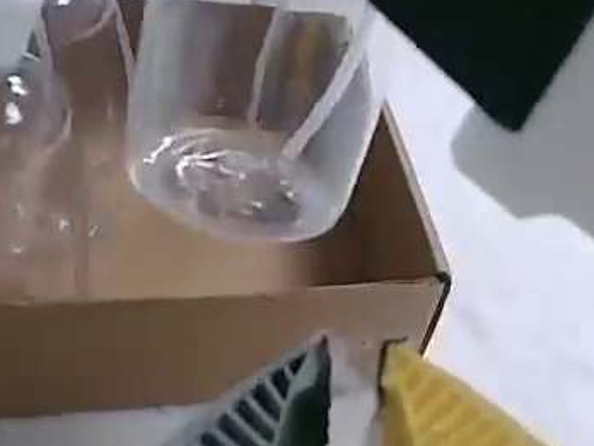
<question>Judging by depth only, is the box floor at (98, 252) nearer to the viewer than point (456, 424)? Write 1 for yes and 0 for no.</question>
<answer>0</answer>
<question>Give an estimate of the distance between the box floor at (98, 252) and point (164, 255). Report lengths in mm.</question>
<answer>22 mm</answer>
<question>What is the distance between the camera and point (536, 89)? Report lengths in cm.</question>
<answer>8 cm</answer>
